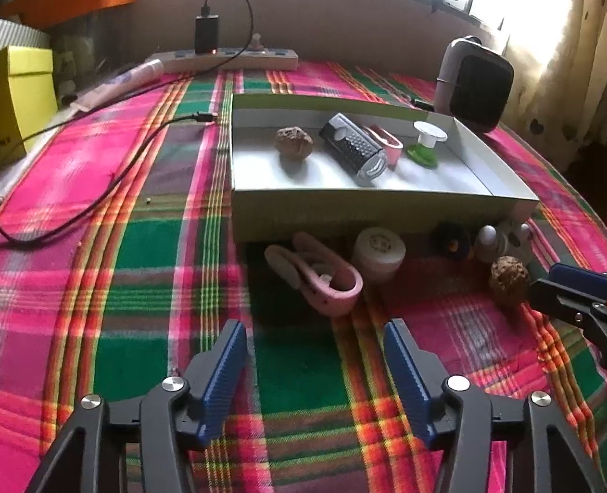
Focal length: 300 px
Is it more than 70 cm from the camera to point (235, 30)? No
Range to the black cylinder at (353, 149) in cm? 21.4 cm
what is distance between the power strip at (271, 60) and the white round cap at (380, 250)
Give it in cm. 41.1 cm
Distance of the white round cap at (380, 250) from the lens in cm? 14.9 cm
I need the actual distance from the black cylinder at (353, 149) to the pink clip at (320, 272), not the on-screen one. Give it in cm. 11.7 cm
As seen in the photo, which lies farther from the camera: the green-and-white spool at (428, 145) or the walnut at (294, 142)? The green-and-white spool
